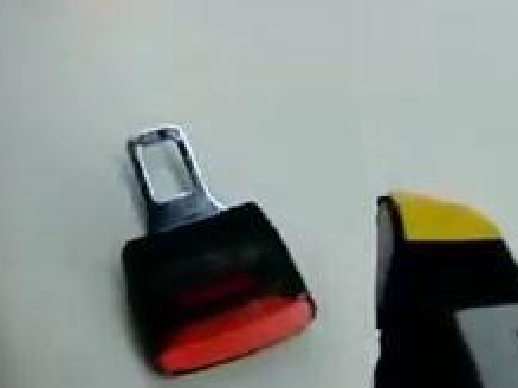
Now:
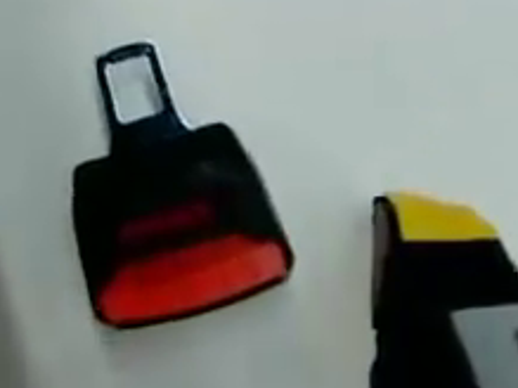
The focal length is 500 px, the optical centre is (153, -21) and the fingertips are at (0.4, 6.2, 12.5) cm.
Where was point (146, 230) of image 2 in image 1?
[189, 296]
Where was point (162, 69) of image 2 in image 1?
[188, 152]
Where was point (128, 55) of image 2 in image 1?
[157, 139]
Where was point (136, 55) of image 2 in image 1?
[163, 139]
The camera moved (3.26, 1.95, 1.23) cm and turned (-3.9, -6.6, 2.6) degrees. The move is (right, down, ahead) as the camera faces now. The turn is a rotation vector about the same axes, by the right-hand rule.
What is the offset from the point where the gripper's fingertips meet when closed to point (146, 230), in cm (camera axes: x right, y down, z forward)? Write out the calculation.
In image 1: (189, 296)
Lens distortion: too large to triangulate
Depth by eye ≈ 10.5 cm
Right of the camera ≈ -0.2 cm
Down from the camera ≈ 5.8 cm
From the fingertips = (right, down, depth) − fingertips = (-0.2, 5.8, 10.5) − (0.4, 6.2, 12.5) = (-0.6, -0.4, -2.0) cm
If I closed now, would that point be between the fingertips? yes
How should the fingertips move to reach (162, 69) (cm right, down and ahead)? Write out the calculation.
In image 1: (188, 152)
Lens distortion: small
With the camera's turn undone = (188, 152) rotated by (3.9, 6.6, -2.6) degrees = (252, 114)
Shift in x = 252 − 162 = 90 px
Pixels from centre = 252 − 153 = 99 px
Depth = (focal length × move right − pixels from centre × move ahead) ÷ shift = (500 × 3.26 − 99 × 1.23) ÷ 90 = (1630 − 121.77) ÷ 90 = 1508.23 ÷ 90 = 16.8 cm
Right of the camera = (x − centre x) × depth ÷ focal length = (162 − 153) × 16.8 ÷ 500 = 0.3 cm
Down from the camera = (y − centre y) × depth ÷ focal length = (69 − (-21)) × 16.8 ÷ 500 = 3.0 cm
From the fingertips = (right, down, depth) − fingertips = (0.3, 3.0, 16.8) − (0.4, 6.2, 12.5) = (-0.1, -3.2, 4.3) cm
If I closed now, would that point be between the fingertips? no
